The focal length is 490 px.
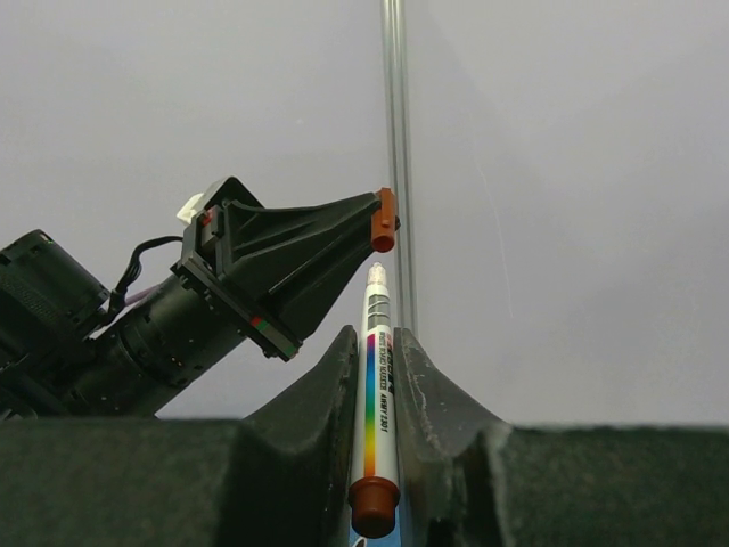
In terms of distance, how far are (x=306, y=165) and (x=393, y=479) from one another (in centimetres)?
77.5

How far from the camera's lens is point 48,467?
0.107 ft

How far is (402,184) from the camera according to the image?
0.949 m

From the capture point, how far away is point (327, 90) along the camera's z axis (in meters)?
0.853

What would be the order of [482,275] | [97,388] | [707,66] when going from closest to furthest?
1. [97,388]
2. [707,66]
3. [482,275]

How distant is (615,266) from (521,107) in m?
0.284

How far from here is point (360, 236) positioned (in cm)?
25.0

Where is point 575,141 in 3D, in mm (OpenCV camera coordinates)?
(310, -193, 711)

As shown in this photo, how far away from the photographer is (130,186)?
0.666 m

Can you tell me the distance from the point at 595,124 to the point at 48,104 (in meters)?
0.724

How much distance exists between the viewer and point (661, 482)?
0.101ft

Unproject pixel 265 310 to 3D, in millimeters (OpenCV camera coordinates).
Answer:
(-50, 19, 253)

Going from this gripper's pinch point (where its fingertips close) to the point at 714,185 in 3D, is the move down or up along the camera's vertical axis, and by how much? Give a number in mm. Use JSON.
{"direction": "up", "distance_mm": 130}

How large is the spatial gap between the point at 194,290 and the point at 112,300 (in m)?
0.074

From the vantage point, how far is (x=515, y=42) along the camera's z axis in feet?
2.479

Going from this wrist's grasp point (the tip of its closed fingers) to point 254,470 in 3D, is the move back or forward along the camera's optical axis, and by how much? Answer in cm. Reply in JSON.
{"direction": "back", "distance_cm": 10.8}

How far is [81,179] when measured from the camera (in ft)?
2.079

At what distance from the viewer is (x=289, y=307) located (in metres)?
0.255

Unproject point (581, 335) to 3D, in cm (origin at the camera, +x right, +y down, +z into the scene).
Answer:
(33.8, 9.7, 75.4)

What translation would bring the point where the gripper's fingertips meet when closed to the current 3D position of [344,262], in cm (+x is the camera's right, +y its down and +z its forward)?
(-1.4, -2.6, 10.4)

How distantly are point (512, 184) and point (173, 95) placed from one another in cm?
53.0

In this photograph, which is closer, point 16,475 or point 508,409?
point 16,475

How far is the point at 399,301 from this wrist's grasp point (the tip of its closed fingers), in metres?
0.852

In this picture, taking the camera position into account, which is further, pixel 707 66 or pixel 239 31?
pixel 239 31

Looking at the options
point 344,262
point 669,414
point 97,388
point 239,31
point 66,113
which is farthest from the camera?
point 239,31

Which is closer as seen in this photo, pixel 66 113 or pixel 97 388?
pixel 97 388
